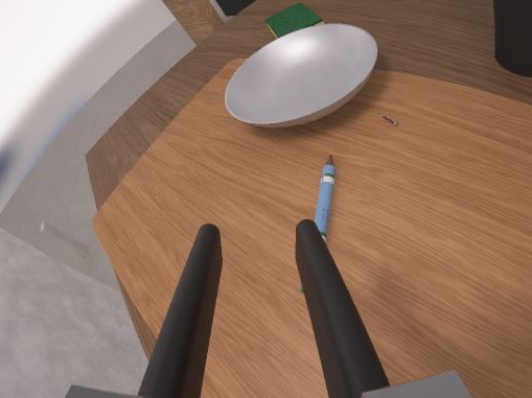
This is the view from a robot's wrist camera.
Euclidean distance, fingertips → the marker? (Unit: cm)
Around 13.2 centimeters
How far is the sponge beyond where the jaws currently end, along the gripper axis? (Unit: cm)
Around 38.1 centimeters
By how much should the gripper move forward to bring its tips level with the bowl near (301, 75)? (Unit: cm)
Around 28.4 centimeters
